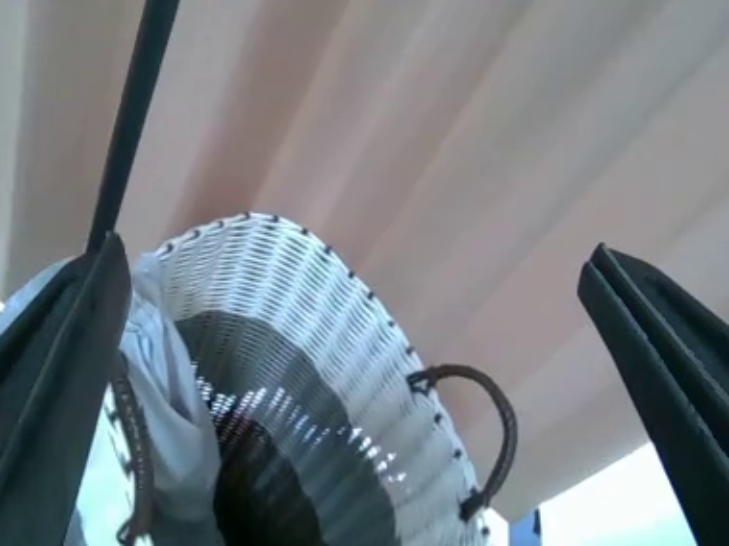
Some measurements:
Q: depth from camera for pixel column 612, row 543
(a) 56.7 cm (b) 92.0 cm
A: (b) 92.0 cm
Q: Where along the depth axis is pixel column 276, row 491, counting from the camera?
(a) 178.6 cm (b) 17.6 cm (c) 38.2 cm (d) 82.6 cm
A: (d) 82.6 cm
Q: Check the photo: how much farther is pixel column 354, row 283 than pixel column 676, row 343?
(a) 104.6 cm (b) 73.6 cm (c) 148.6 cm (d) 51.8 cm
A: (d) 51.8 cm
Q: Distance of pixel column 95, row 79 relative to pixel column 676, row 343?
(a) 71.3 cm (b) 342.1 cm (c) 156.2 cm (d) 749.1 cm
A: (a) 71.3 cm
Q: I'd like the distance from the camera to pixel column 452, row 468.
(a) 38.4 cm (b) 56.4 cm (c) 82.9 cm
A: (b) 56.4 cm
